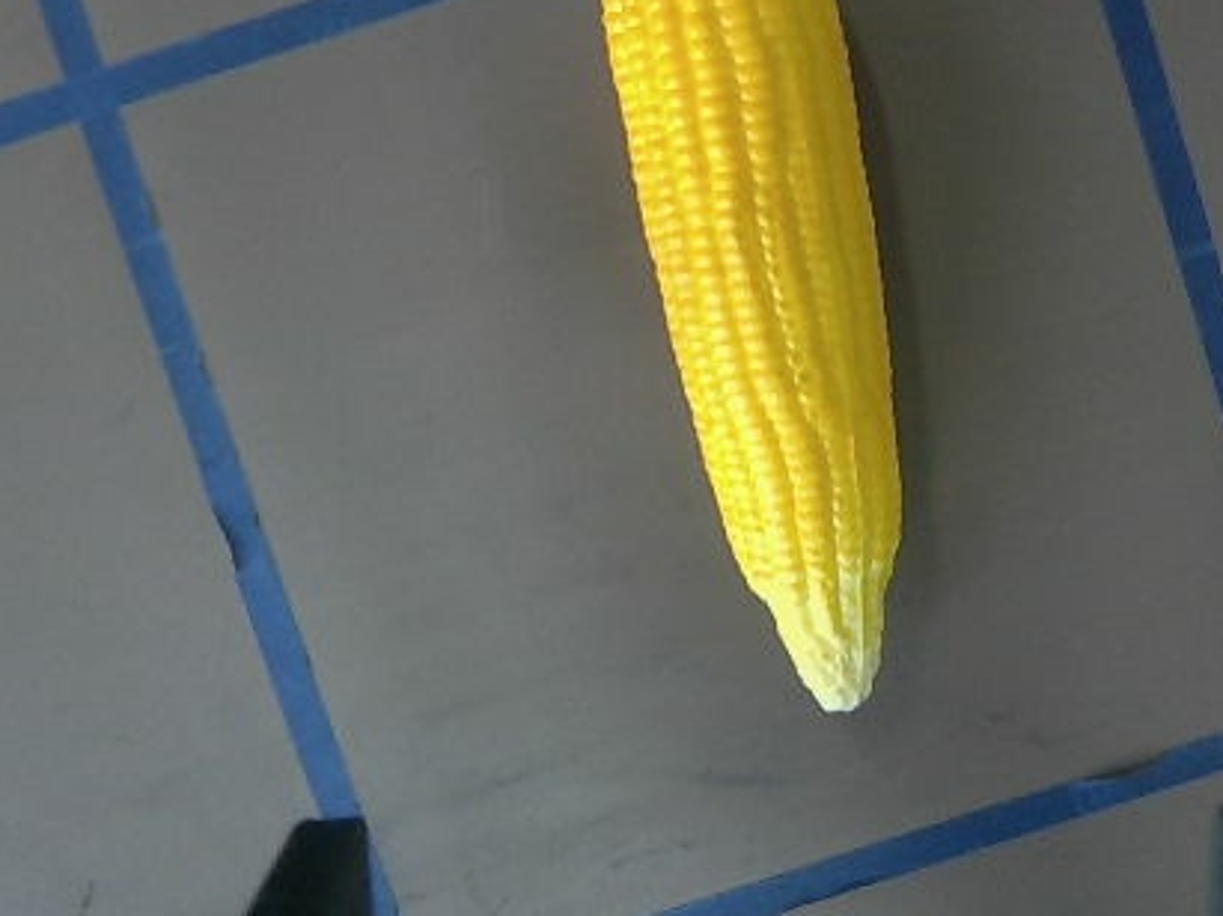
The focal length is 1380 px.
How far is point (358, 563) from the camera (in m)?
0.336
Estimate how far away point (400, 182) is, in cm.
32.9
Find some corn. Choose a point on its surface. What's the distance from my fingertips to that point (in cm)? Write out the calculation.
Where the fingertips would meet: at (777, 843), depth: about 16.0 cm
Corn: at (718, 1), depth: about 28.2 cm
Forward = object depth - fingertip depth = 28.2 - 16.0 = 12.2 cm
Right of the fingertips: about -0.3 cm
Down from the fingertips: about -12.9 cm
Total distance = sqrt(forward^2 + right^2 + down^2) = sqrt(12.2^2 + (-0.3)^2 + (-12.9)^2) = 17.8 cm
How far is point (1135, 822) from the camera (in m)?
0.346
